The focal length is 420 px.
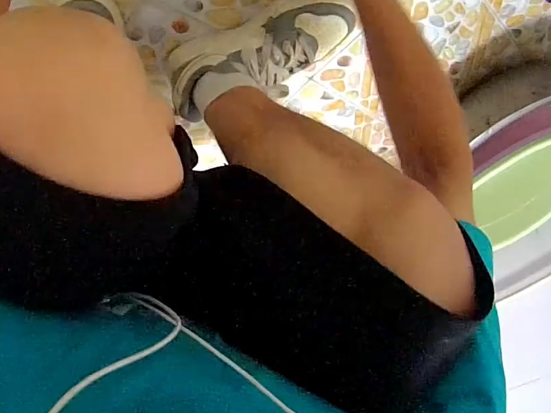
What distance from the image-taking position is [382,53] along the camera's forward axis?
35.1 centimetres

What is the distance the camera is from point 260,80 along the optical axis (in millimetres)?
484

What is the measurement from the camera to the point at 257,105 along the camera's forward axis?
0.40m

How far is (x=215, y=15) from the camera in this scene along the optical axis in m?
0.52

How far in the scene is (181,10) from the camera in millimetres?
498

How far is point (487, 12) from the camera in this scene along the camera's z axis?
550mm

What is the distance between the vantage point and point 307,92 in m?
0.67
